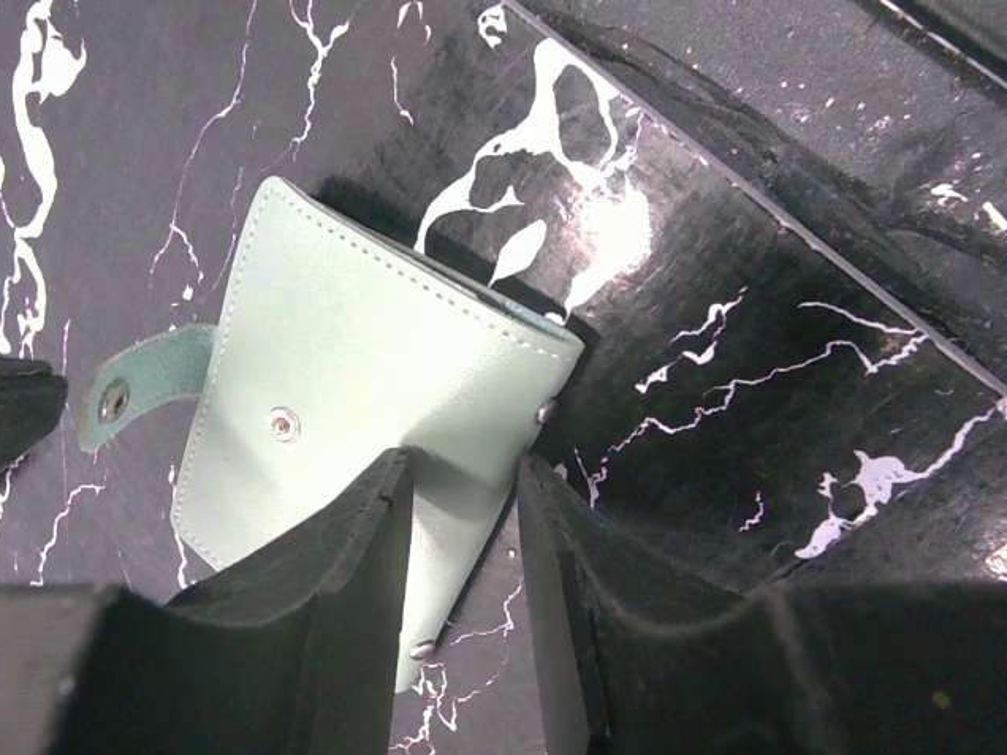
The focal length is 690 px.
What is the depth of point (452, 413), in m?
0.143
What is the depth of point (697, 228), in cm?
12.3
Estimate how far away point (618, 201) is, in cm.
12.8
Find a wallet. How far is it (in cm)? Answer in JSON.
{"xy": [366, 355], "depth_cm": 14.6}
